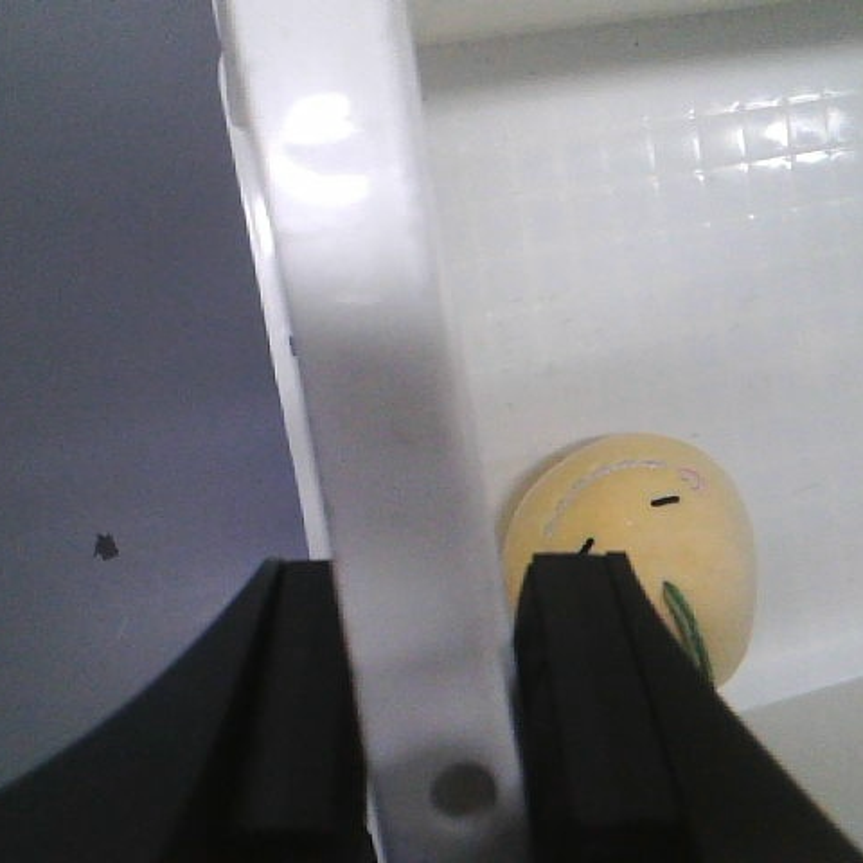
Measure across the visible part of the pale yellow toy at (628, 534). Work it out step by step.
Actual size: about 7.7 cm
Endpoints: (525, 494), (754, 584)
Size in pixels = sqrt((754 - 525)^2 + (584 - 494)^2) = 246 px
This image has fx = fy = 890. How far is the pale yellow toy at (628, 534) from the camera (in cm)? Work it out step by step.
Depth = focal length * actual size / size in pixels = 890 * 7.7 / 246 = 27.9 cm
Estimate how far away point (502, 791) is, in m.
0.08
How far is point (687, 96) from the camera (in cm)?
32.4
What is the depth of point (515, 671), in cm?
8.9
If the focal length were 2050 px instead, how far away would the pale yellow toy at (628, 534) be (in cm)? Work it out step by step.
Depth = focal length * actual size / size in pixels = 2050 * 7.7 / 246 = 64.2 cm
